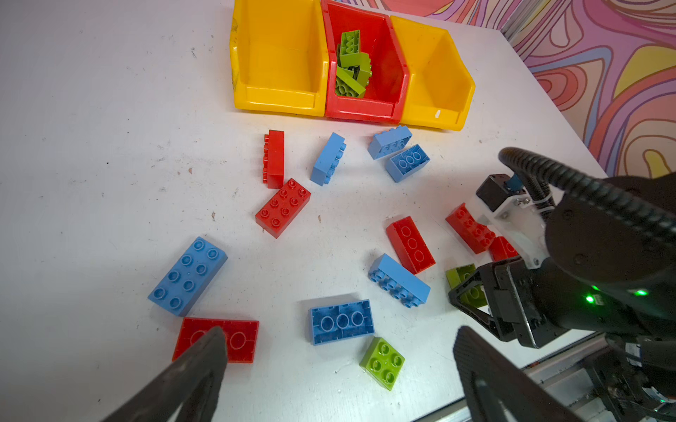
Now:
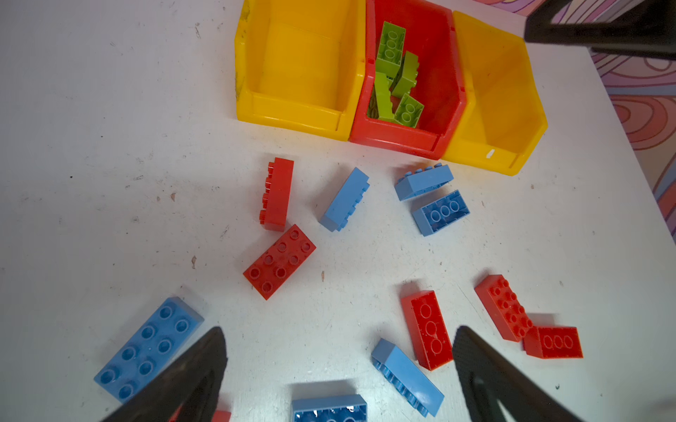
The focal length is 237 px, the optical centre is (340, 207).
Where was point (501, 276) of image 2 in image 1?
[463, 204]
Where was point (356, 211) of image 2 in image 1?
[339, 168]
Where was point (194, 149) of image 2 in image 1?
[202, 135]
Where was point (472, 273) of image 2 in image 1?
[441, 208]
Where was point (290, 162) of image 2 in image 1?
[281, 133]
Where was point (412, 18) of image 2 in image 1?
[360, 24]
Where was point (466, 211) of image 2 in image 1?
[427, 158]
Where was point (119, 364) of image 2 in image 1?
[167, 284]
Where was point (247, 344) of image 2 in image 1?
[265, 272]
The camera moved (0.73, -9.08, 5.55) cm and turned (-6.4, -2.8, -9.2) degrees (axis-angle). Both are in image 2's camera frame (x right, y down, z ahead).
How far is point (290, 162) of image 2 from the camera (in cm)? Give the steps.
Match in image 1: (281, 133)
Lens distortion: small
With the camera's turn undone = (281, 133) rotated by (6.4, 2.8, 9.2) degrees = (306, 96)
Parallax in y = 96 - 162 = -66 px
Pixels from centre = 96 - 207 = -111 px
Depth = (focal length × move down - pixels from centre × move ahead) / parallax = (237 × (-9.08) - (-111) × 5.55) / (-66) = (-2151.96 - (-616.05)) / (-66) = -1535.91 / (-66) = 23.3 cm
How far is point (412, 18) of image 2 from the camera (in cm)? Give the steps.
Match in image 1: (360, 24)
Lens distortion: small, but non-square pixels can throw off triangulation
Depth ≈ 31.0 cm
